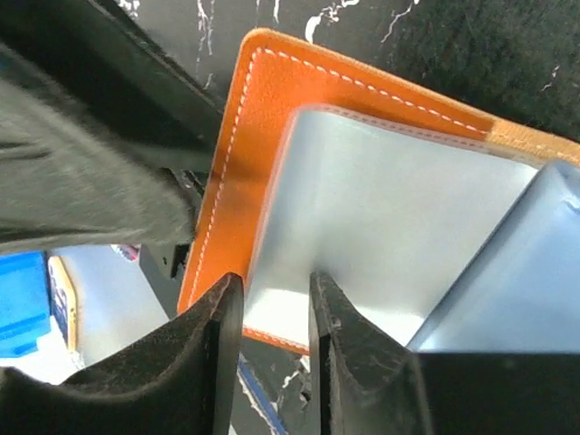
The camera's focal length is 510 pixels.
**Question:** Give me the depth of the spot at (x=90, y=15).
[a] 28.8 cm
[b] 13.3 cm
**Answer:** b

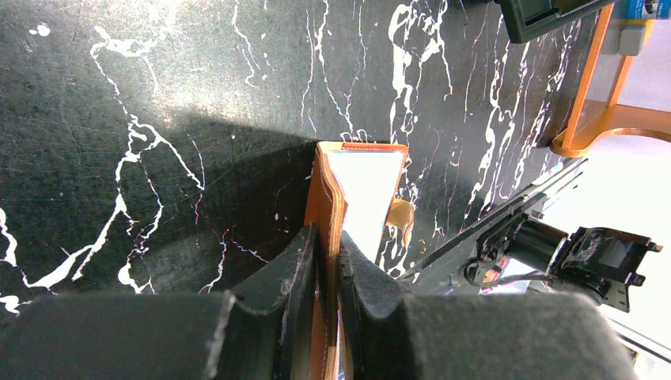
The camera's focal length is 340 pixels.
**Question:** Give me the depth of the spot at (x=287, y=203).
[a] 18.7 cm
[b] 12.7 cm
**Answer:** a

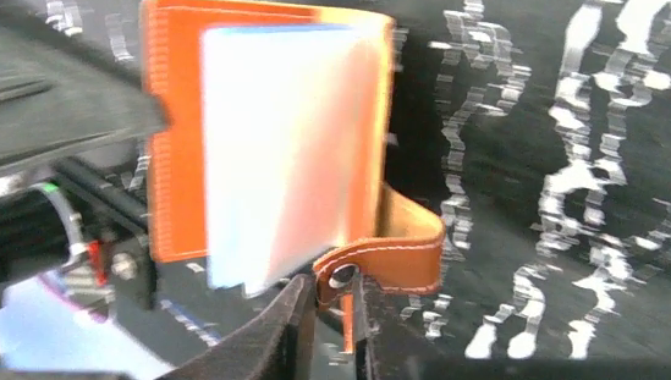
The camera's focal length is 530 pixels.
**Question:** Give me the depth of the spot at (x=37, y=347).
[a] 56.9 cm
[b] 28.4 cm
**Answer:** a

